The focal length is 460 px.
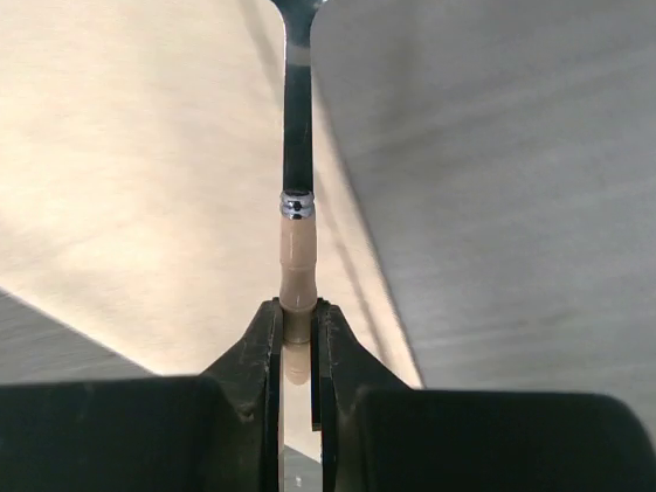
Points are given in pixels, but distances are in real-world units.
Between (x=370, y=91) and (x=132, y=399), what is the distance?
0.626ft

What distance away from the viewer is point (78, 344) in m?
0.297

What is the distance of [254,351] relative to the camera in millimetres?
98

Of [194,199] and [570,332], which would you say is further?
[194,199]

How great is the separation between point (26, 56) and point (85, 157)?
0.058m

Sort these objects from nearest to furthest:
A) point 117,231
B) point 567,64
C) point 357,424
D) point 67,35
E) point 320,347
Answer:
point 357,424 → point 320,347 → point 567,64 → point 67,35 → point 117,231

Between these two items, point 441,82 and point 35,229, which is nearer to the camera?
point 441,82

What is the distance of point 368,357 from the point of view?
0.313ft

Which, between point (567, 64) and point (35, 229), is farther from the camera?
point (35, 229)

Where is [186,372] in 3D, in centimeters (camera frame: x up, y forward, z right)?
(-7.9, 28.1, -8.8)

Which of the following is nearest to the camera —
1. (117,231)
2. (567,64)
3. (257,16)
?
(567,64)

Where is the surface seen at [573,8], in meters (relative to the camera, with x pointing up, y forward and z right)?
(0.090, 0.176, 0.093)

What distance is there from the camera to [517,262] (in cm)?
21.1

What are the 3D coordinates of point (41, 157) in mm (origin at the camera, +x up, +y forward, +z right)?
(51, 255, -163)

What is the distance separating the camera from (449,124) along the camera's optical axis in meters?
0.199

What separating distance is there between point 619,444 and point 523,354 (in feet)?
0.688

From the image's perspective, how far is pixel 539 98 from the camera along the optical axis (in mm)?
188

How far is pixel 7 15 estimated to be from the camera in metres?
0.232

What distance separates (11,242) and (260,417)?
29.3 centimetres

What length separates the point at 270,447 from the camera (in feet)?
0.229

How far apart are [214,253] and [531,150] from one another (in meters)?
0.162

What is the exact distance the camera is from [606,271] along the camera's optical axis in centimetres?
20.2

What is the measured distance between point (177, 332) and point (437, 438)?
264 millimetres
